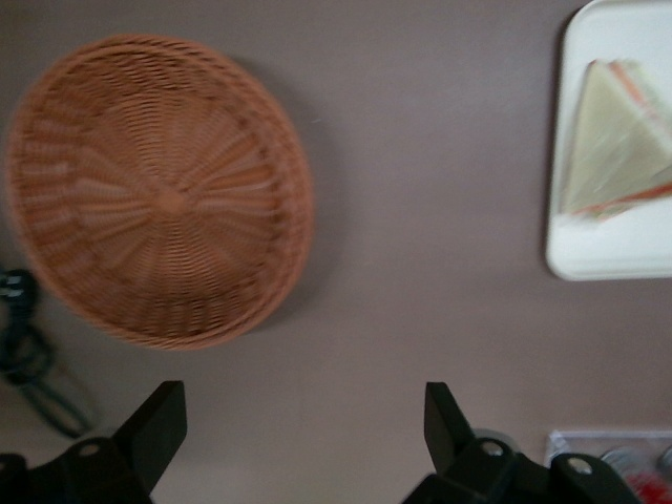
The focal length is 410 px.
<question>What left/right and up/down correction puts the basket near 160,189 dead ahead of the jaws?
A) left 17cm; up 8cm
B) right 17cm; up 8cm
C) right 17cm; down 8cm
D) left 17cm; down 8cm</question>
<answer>A</answer>
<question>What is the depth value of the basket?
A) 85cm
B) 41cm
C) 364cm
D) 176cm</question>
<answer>B</answer>
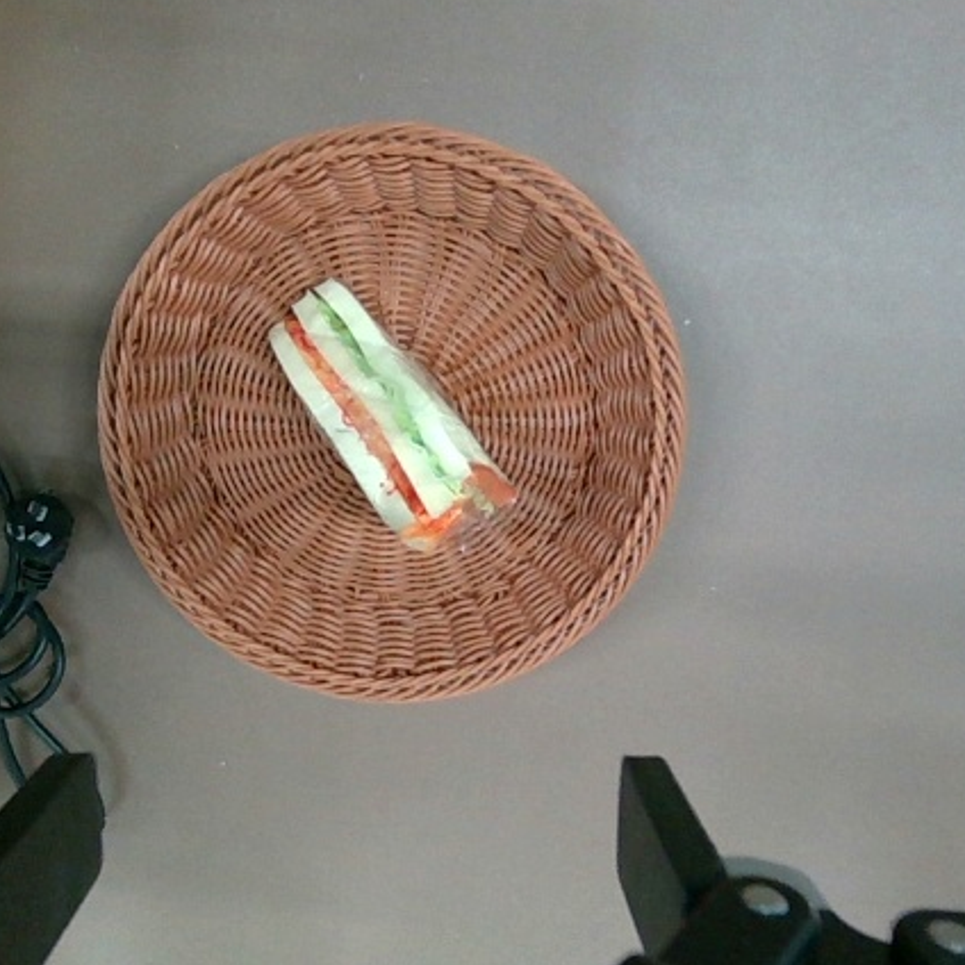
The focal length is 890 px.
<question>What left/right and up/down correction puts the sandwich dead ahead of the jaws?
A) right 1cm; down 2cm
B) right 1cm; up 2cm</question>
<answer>B</answer>
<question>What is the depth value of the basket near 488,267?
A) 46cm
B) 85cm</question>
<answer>A</answer>
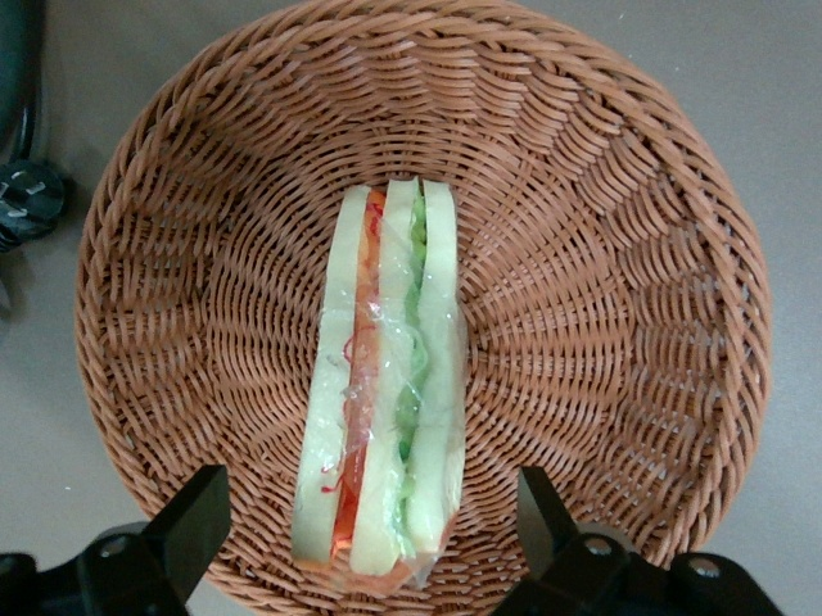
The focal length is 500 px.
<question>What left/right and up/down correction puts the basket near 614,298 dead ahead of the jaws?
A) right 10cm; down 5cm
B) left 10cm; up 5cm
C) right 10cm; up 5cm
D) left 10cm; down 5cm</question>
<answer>C</answer>
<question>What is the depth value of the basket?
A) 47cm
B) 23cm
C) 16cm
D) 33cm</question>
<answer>B</answer>
